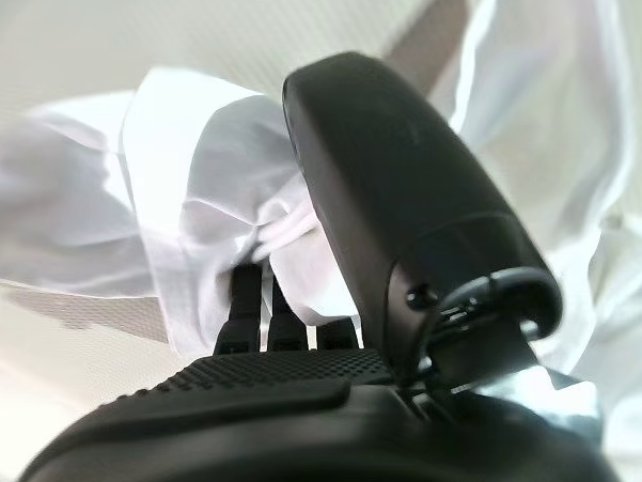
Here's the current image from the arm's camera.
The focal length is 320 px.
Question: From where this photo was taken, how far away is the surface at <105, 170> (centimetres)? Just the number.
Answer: 15.6

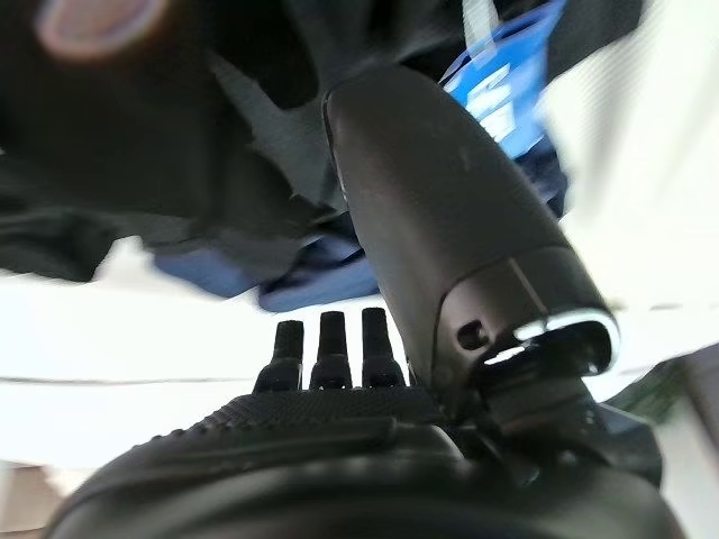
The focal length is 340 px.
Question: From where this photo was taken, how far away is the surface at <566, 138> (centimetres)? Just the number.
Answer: 35.3

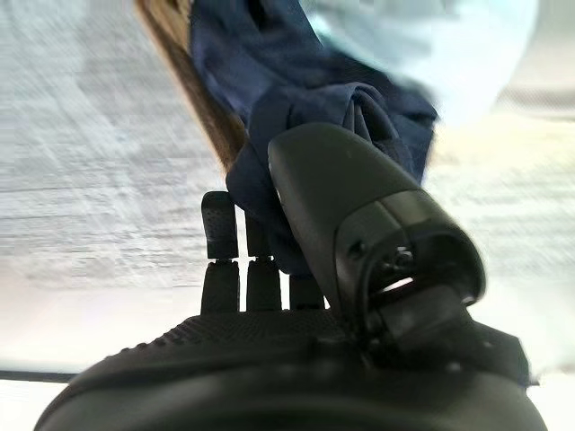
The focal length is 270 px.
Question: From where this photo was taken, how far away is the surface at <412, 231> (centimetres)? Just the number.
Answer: 5.0

